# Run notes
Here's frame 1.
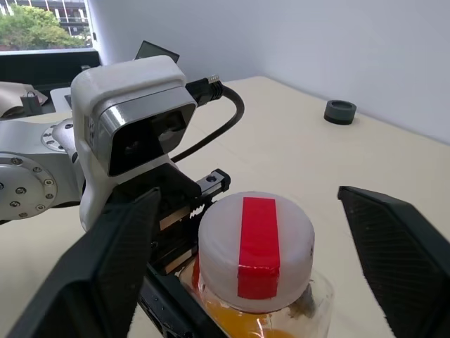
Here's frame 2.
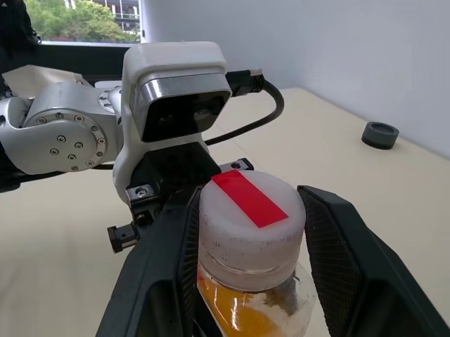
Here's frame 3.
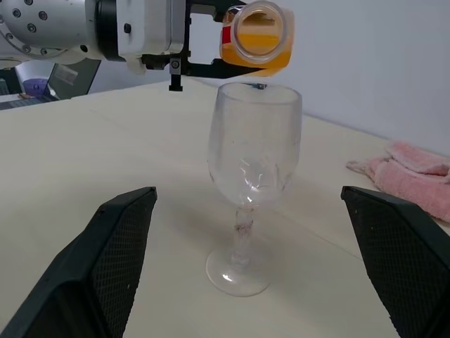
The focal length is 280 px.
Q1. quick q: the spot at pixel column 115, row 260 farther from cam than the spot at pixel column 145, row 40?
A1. No

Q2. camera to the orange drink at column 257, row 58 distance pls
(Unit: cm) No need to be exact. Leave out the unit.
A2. 18

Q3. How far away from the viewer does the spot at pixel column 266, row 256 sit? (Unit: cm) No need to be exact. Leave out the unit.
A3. 28

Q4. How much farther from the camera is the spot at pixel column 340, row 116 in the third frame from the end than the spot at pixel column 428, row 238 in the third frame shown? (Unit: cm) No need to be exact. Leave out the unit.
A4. 51

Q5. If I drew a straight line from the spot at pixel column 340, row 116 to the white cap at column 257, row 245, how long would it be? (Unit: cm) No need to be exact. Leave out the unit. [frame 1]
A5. 56

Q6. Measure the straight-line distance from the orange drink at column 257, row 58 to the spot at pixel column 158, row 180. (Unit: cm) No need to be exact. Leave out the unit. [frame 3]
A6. 25

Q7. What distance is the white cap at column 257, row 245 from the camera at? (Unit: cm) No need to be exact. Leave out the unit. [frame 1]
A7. 8

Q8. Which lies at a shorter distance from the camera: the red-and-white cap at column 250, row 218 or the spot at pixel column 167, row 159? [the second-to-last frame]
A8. red-and-white cap at column 250, row 218

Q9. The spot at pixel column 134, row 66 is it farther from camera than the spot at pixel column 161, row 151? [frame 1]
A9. No

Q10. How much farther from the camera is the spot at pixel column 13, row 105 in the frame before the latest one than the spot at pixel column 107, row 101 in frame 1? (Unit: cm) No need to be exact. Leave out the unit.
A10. 9

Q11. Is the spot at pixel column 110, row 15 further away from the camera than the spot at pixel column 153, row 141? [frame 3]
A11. No

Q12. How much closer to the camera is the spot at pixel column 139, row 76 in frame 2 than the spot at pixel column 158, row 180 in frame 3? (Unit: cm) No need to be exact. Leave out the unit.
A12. 27

